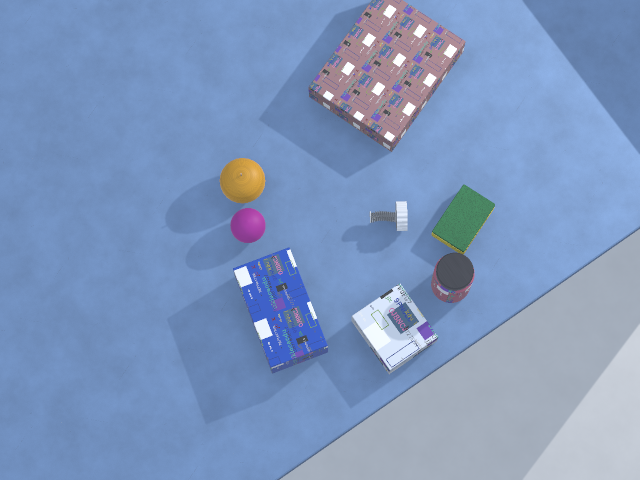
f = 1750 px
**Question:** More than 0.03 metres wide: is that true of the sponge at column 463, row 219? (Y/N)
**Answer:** Y

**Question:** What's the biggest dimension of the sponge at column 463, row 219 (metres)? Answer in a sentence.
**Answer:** I'd say 0.10 metres.

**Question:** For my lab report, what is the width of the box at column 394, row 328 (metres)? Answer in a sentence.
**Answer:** I'd estimate 0.10 metres.

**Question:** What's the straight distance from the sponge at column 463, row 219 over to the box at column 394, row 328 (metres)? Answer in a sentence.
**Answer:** It comes to 0.21 metres.

